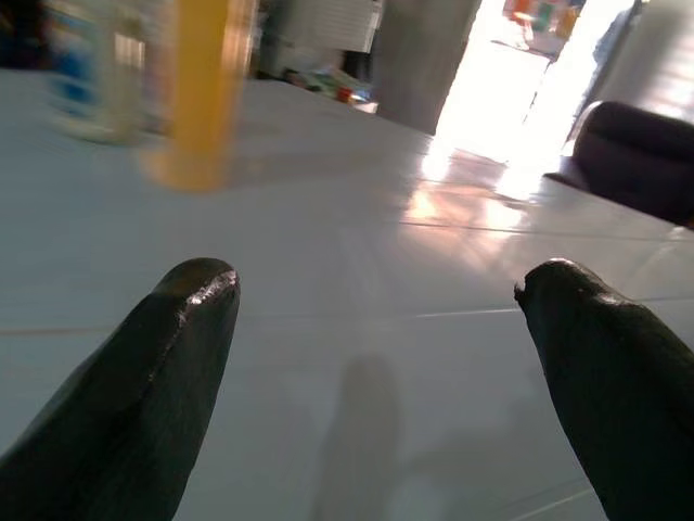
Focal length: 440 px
What's the distance to the spot at pixel [517, 218] from the camera position?
Answer:
0.507 m
What's nearer the camera in this picture, the spot at pixel [477, 189] or the spot at pixel [514, 493]?
Answer:
the spot at pixel [514, 493]
The spot at pixel [476, 258] or the spot at pixel [130, 352], farther from camera?
Answer:
the spot at pixel [476, 258]
whats closer to the camera the spot at pixel [337, 357] or the spot at pixel [467, 505]
Answer:
the spot at pixel [467, 505]
Determine the distance from the spot at pixel [337, 357] to the spot at pixel [477, 189].
Answer:
0.427 m
